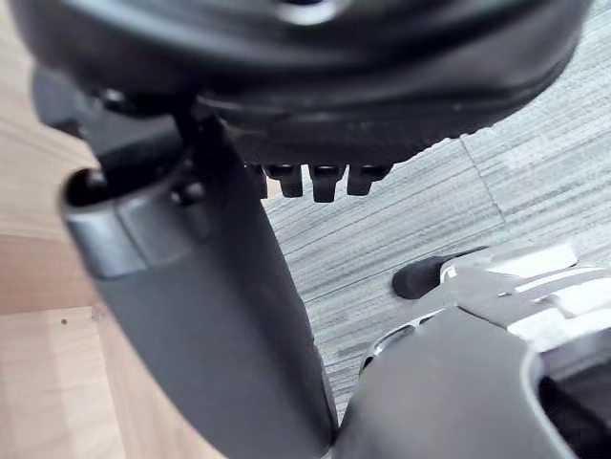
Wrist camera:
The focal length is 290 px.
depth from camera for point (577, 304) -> About 0.082 m.
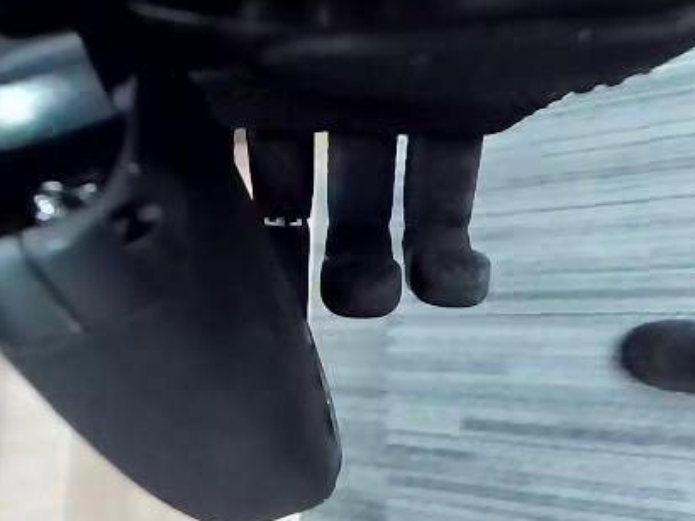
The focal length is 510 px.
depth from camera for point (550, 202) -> About 0.578 m.
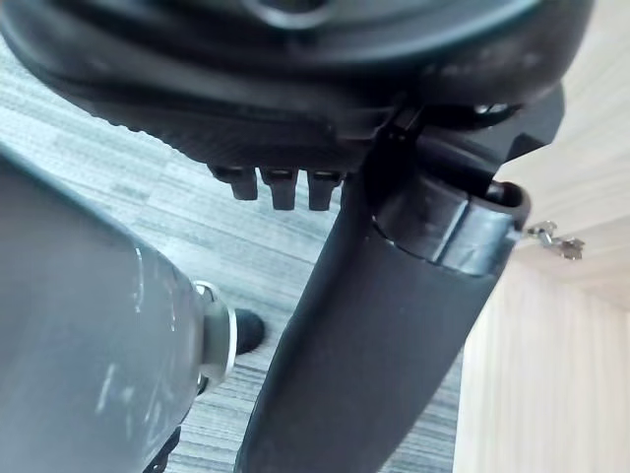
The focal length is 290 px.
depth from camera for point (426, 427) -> About 0.494 m.
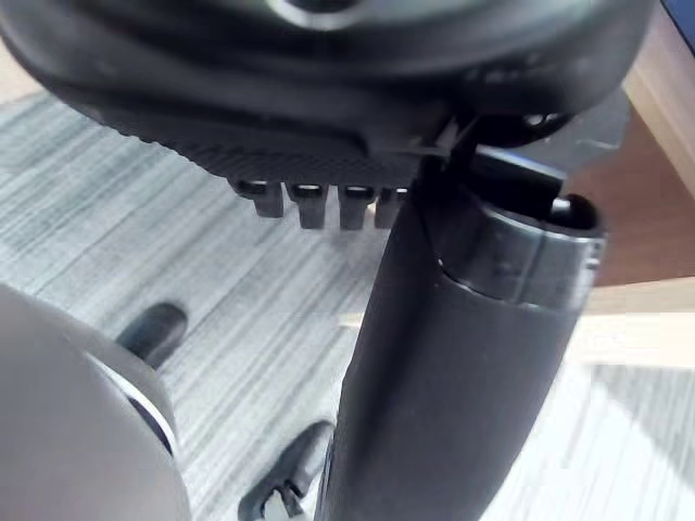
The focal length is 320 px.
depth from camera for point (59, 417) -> About 0.134 m.
